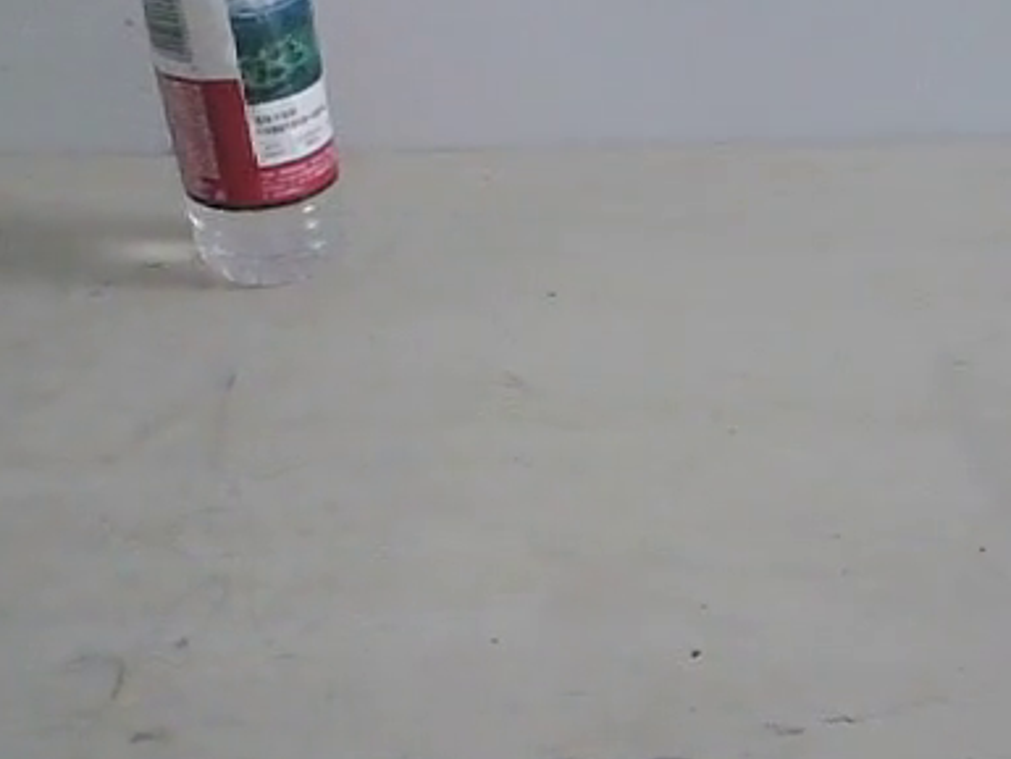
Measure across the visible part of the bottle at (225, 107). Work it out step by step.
Real size ≈ 6.1 cm
Opposite edges: (168, 117), (323, 91)
Size in pixels = √((323 − 168)² + (117 − 91)²) = 157 px
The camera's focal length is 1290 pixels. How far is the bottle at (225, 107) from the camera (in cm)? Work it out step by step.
Distance from the camera = focal length × real size / size in pixels = 1290 × 6.1 / 157 = 50.1 cm
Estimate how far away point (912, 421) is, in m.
0.47
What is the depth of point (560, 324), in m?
0.53
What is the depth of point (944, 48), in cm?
63.5
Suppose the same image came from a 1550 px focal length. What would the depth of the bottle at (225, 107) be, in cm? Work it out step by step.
Distance from the camera = focal length × real size / size in pixels = 1550 × 6.1 / 157 = 60.2 cm
